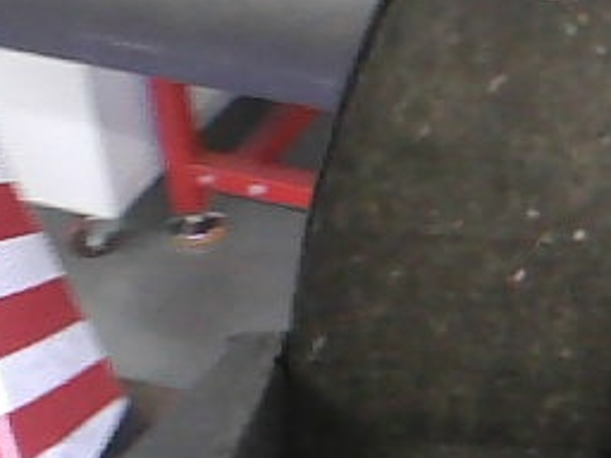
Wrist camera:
<question>farther from camera: the surface at (x=204, y=299) or the surface at (x=89, y=363)?</question>
<answer>surface at (x=204, y=299)</answer>
<question>farther from camera: the surface at (x=509, y=189) or the surface at (x=13, y=287)?</question>
<answer>surface at (x=13, y=287)</answer>
<question>farther from camera: the surface at (x=311, y=368) or the surface at (x=113, y=428)?</question>
<answer>surface at (x=113, y=428)</answer>
<question>Please give distance of the surface at (x=215, y=51) from the surface at (x=204, y=299). In m, please. Round it. Leave out the unit.</question>
<answer>1.0</answer>
<question>the depth at the surface at (x=215, y=51), in m? Round it. Leave out the unit.</question>
<answer>0.8</answer>
